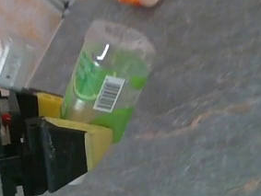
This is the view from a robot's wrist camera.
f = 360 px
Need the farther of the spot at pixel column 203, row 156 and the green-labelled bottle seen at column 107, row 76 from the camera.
spot at pixel column 203, row 156
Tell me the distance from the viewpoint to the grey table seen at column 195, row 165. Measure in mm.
462
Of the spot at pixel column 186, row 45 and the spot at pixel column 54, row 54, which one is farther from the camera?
spot at pixel column 54, row 54
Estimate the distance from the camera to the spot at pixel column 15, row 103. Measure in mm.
306
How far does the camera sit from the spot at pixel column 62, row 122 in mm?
300
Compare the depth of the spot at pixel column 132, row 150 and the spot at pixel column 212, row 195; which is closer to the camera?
spot at pixel column 212, row 195
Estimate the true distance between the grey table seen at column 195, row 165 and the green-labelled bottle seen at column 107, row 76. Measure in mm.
215
